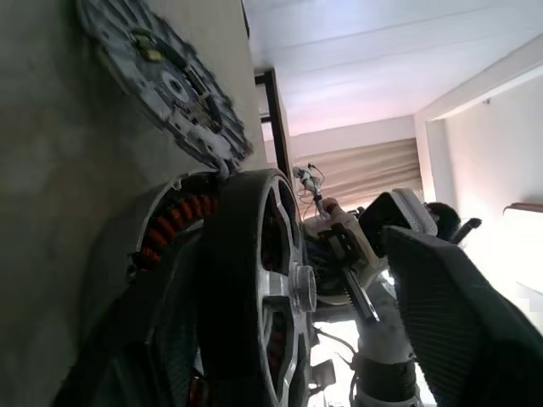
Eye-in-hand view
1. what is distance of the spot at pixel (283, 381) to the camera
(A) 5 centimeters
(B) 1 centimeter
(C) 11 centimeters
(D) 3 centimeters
(C)
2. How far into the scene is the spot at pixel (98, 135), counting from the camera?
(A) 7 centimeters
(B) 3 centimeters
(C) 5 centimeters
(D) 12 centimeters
(D)
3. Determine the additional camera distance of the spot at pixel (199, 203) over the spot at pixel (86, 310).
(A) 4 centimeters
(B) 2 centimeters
(A)
